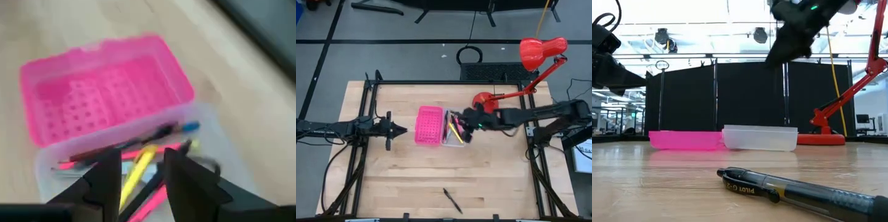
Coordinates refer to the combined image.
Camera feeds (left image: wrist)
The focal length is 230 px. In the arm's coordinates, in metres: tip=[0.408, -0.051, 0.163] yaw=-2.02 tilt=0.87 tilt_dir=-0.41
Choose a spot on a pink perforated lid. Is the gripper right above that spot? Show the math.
Pink perforated lid: at (104, 96)
Where the gripper would land: (135, 204)
Offset right in the picture ≈ -0.036 m
Offset up in the picture ≈ 0.139 m
Picture right, in the arm's axes = (cos(yaw), sin(yaw)) = (cos(-2.02), sin(-2.02)) = (-0.434, -0.901)
Picture up, in the arm's axes = (-sin(yaw), cos(yaw)) = (0.901, -0.434)
Move = offset right · picture right + offset up · picture up = -0.036 · (-0.434, -0.901) + 0.139 · (0.901, -0.434) = (0.141, -0.028) m
Target = tip + move = (0.408, -0.051) + (0.141, -0.028) = (0.549, -0.079) m
Length of the move = √(0.141² + (-0.028)²) = 0.144 m
Lined up (within 0.02 m)? 0.144 ≥ 0.02, so no
